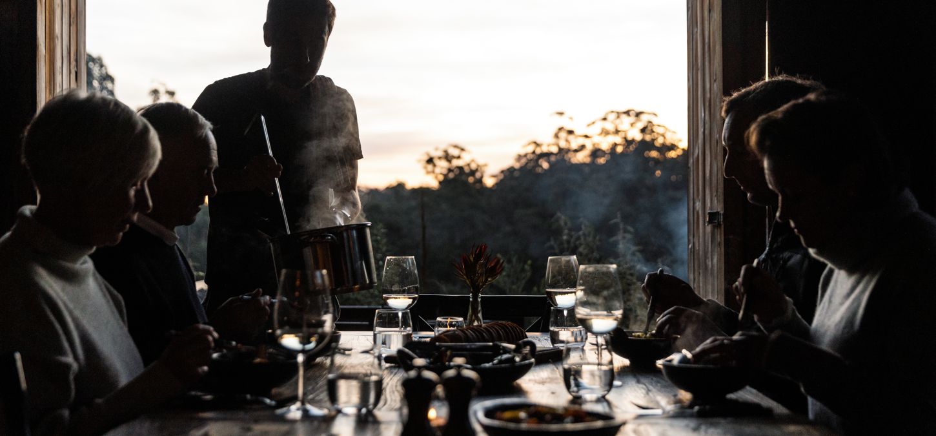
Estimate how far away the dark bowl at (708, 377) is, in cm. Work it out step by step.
Edge pixels: (659, 367), (748, 377)
Actual size ≈ 16.2 cm
Size in pixels = √((748 − 659)² + (377 − 367)²) = 90 px
Focal length ≈ 800 px
Depth = focal length × actual size ÷ size in pixels = 800 × 16.2 ÷ 90 = 144.0 cm
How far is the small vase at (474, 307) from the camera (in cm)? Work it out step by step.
Edge pixels: (475, 293), (475, 326)
Actual size ≈ 10.9 cm
Size in pixels = 326 − 293 = 33 px
Depth = focal length × actual size ÷ size in pixels = 800 × 10.9 ÷ 33 = 264.2 cm
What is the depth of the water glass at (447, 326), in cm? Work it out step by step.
Edge pixels: (433, 328), (464, 319)
Actual size ≈ 9.7 cm
Size in pixels = √((464 − 433)² + (328 − 319)²) = 32 px
Depth = focal length × actual size ÷ size in pixels = 800 × 9.7 ÷ 32 = 242.5 cm
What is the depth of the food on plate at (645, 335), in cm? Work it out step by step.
Edge pixels: (631, 337), (661, 335)
Actual size ≈ 7.9 cm
Size in pixels = √((661 − 631)² + (337 − 335)²) = 30 px
Depth = focal length × actual size ÷ size in pixels = 800 × 7.9 ÷ 30 = 210.7 cm
